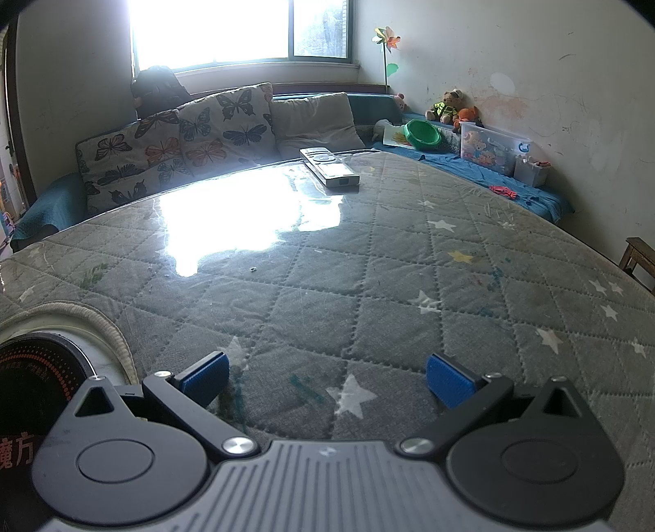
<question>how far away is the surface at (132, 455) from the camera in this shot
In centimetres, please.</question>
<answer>approximately 4 centimetres</answer>
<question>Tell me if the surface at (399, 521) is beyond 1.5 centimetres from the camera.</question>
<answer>yep</answer>
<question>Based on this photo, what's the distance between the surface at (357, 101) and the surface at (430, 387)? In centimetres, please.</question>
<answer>approximately 230 centimetres</answer>
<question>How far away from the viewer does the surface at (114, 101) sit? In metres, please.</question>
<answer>approximately 1.21 metres</answer>
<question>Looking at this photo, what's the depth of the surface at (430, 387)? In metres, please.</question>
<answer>approximately 0.14 metres</answer>
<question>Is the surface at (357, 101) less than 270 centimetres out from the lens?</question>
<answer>yep</answer>
